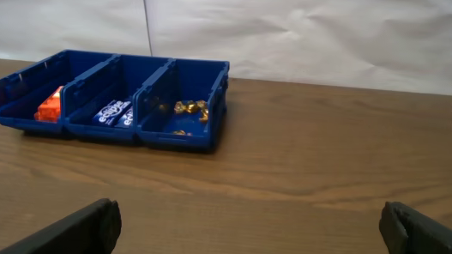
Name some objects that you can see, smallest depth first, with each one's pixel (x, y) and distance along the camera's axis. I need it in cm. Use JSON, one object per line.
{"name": "orange candy package", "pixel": [50, 110], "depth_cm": 39.9}
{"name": "blue candy wrapper", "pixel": [126, 119], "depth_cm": 40.9}
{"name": "blue plastic bin", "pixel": [157, 124], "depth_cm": 41.2}
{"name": "blue candy wrapper", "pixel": [109, 114], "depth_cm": 41.4}
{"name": "gold wrapped candy", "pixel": [191, 106], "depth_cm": 47.0}
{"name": "gold wrapped candy", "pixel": [179, 107], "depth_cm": 47.3}
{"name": "blue plastic bin", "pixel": [121, 77], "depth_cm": 48.6}

